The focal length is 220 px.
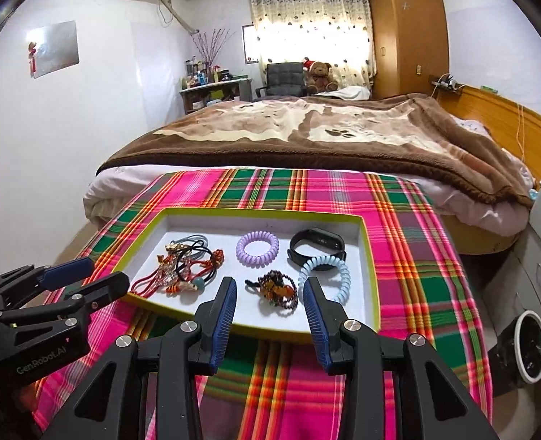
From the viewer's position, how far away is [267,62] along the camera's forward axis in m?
2.152

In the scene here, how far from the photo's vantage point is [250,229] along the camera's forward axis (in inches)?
11.52

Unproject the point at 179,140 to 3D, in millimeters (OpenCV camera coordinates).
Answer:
(-349, -308, 771)

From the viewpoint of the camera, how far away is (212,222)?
300 millimetres

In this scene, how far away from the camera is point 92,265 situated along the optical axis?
14.9 centimetres

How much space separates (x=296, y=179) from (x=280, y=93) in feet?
7.132

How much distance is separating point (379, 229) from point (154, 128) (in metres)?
2.152

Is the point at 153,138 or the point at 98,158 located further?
the point at 98,158

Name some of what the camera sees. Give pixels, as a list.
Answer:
- bin (532, 347)

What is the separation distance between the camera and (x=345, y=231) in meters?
0.263

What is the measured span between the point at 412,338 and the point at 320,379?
4.59 inches

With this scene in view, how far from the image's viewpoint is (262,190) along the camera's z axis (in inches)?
15.10

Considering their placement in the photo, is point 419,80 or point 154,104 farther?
point 154,104

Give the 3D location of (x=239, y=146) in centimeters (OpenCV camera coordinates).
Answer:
(-8.4, -20.3, 59.2)

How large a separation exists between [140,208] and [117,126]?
1.541 metres

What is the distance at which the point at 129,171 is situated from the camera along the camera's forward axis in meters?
0.614

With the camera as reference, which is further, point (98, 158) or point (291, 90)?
point (291, 90)

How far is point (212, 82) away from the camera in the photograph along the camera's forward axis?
214.8cm
